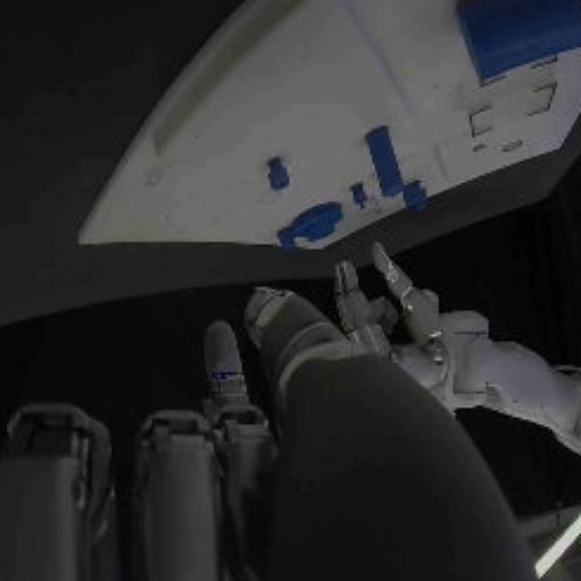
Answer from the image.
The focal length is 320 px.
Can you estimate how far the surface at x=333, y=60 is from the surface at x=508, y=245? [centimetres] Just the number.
138.7
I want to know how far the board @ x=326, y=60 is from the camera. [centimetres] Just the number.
14.2
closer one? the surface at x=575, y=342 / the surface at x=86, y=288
surface at x=86, y=288
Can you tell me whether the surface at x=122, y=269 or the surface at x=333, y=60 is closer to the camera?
surface at x=333, y=60
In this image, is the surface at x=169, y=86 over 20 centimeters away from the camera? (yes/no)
no
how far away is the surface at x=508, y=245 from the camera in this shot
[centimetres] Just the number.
119.1
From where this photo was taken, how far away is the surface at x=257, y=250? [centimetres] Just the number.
43.8
